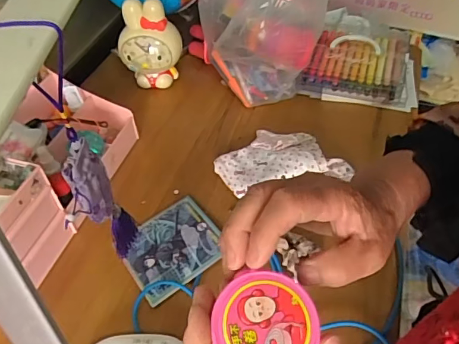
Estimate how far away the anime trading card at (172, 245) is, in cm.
67.1
